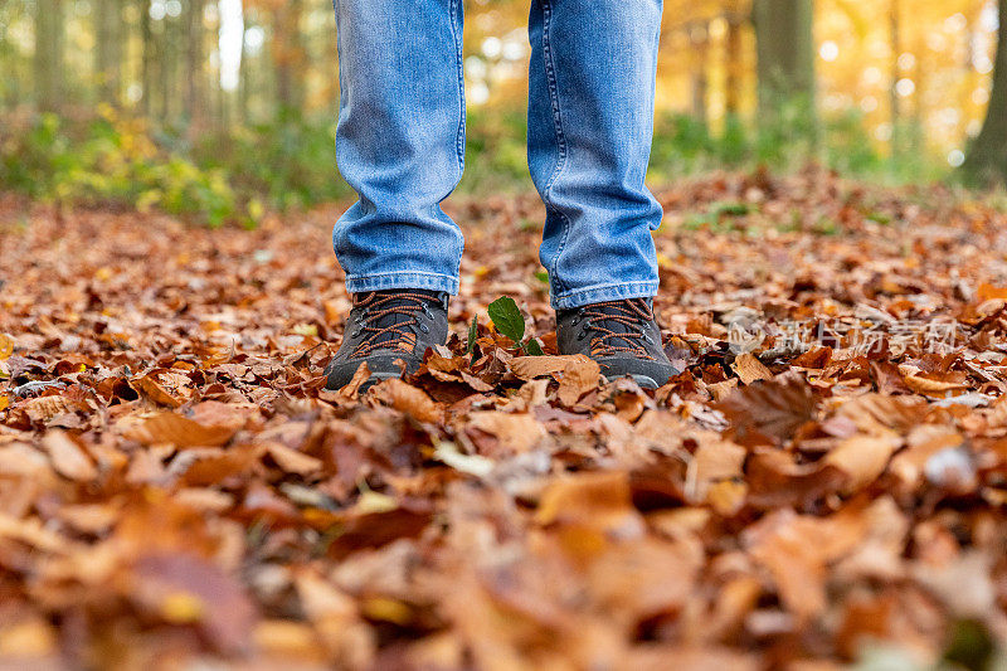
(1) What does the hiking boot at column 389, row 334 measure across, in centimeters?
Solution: 12.8 cm
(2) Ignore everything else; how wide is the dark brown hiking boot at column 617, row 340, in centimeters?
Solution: 11.2 cm
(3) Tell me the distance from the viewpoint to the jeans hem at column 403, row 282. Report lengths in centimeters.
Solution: 156.1 cm
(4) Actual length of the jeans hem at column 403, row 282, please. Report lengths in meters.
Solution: 0.152 m
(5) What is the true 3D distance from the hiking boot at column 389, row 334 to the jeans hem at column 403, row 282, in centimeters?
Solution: 7.4 cm
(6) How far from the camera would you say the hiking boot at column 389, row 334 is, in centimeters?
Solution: 154.6 cm
